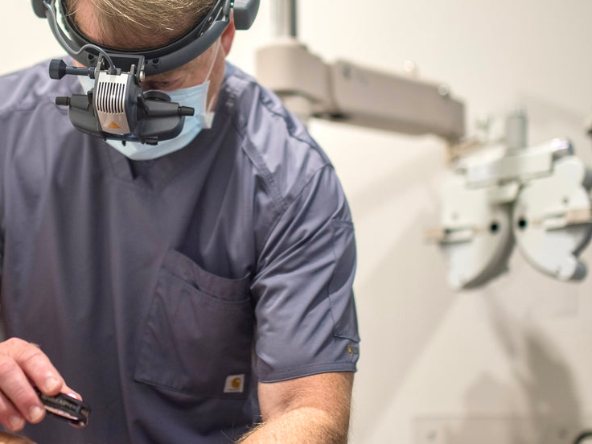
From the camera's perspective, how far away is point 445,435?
103 inches

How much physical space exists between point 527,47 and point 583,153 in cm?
39

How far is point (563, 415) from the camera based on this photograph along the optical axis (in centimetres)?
273

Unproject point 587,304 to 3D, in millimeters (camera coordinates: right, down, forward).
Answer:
(921, 260, 2806)

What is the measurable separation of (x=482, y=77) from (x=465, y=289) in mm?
771

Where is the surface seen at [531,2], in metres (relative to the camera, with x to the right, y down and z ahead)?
(0.77, -0.73, 2.84)

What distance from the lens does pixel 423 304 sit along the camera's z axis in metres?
2.67

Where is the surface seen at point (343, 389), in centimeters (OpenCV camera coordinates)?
(6, 22, 113)

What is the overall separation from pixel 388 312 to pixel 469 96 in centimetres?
75

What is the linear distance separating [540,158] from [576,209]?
0.18m

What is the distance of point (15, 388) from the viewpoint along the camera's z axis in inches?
34.0

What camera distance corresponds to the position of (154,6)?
39.3 inches

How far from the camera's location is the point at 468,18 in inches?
109

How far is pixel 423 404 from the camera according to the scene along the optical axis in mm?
2635

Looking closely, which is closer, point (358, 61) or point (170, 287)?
point (170, 287)

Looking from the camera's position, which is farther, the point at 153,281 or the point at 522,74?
the point at 522,74

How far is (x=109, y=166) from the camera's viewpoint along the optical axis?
123 cm

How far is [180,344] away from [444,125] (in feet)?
4.67

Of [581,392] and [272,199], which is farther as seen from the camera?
[581,392]

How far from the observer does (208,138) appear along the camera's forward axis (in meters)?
1.25

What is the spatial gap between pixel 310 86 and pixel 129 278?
0.97 metres
